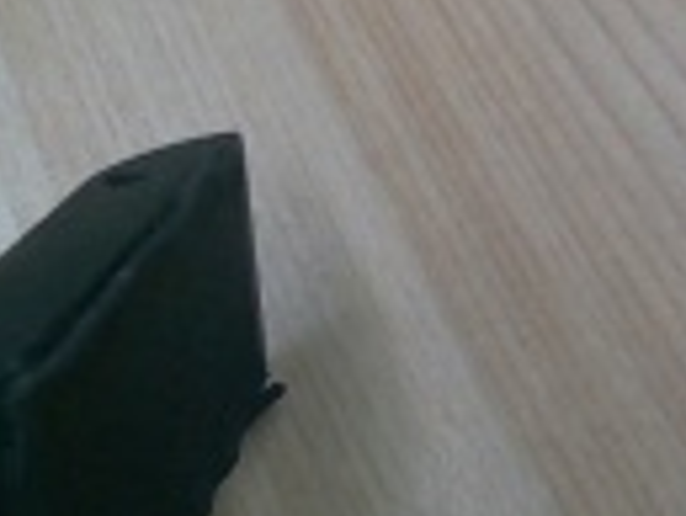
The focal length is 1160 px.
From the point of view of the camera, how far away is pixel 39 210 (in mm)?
119

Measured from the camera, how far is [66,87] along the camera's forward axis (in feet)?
0.41

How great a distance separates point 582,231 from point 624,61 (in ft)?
0.06

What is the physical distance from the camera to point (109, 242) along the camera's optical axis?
0.07 metres

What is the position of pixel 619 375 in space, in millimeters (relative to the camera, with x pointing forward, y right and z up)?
(100, 24, -10)

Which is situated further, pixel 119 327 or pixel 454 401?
pixel 454 401

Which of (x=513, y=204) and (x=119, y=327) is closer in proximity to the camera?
(x=119, y=327)

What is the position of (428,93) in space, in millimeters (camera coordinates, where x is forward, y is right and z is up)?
(114, 9, 16)

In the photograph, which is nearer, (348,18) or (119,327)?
(119,327)

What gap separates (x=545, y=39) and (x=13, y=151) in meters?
0.05

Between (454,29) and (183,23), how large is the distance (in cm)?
2.8

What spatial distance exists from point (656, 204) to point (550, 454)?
25 millimetres

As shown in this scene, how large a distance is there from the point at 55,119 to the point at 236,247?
0.140 feet

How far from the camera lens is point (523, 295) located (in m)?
0.10

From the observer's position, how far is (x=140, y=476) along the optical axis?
0.243 feet

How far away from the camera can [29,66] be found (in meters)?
0.12

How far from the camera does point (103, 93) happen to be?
122 mm

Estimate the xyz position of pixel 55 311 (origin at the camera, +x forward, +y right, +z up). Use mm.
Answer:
(68, -15, -3)

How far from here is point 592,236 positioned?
0.10 meters

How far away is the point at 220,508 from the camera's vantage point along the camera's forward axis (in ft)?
0.34
